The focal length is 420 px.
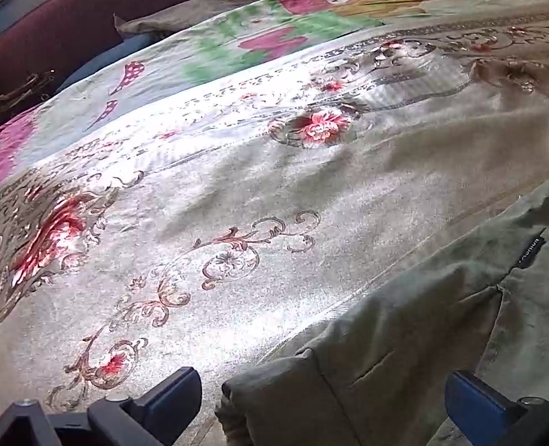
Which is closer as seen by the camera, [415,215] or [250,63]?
[415,215]

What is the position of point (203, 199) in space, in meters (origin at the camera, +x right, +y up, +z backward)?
(-0.056, 0.019, -0.328)

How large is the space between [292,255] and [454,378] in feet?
0.49

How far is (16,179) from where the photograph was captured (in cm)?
53.9

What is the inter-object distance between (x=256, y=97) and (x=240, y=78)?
0.09m

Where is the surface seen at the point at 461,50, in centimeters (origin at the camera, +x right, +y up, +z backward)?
(20.3, 20.2, -41.5)

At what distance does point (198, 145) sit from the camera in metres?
0.40

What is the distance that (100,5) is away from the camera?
1482 millimetres

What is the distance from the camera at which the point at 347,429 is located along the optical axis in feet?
0.49

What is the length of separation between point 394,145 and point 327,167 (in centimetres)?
5.5

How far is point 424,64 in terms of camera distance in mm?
407

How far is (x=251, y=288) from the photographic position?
248mm

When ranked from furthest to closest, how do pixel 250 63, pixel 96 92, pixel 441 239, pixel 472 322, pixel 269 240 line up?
pixel 96 92 > pixel 250 63 > pixel 269 240 > pixel 441 239 > pixel 472 322

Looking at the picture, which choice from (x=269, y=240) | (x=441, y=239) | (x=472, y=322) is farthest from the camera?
(x=269, y=240)

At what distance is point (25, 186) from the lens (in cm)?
49.6

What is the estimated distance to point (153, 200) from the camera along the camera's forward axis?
0.35 meters

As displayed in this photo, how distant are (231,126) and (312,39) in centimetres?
25.1

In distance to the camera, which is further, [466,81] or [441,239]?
[466,81]

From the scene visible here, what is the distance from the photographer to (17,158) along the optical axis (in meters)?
0.63

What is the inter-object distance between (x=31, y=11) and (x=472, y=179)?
1.94 meters

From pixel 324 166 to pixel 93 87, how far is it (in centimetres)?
63.7

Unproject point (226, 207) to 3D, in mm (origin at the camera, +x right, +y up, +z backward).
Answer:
(-36, 12, -314)
